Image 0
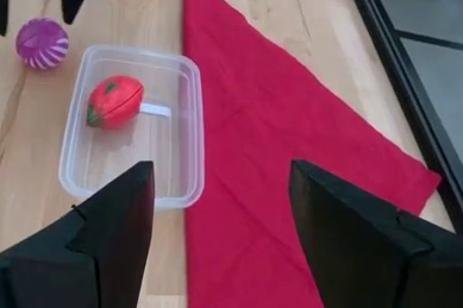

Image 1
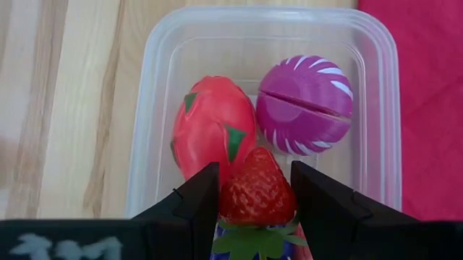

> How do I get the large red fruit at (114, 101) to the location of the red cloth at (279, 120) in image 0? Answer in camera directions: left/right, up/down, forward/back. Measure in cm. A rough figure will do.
right: 18, down: 2 and forward: 9
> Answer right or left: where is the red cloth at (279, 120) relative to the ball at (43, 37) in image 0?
right
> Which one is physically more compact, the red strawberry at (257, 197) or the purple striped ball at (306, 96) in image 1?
red strawberry
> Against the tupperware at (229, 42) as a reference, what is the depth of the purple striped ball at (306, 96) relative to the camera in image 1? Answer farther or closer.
closer
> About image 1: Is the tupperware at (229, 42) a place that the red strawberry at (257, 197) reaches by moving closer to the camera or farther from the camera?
farther
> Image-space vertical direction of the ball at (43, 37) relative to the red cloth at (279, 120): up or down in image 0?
up
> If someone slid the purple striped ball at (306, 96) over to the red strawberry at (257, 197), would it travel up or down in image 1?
down
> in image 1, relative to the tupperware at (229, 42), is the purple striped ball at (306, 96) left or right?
right
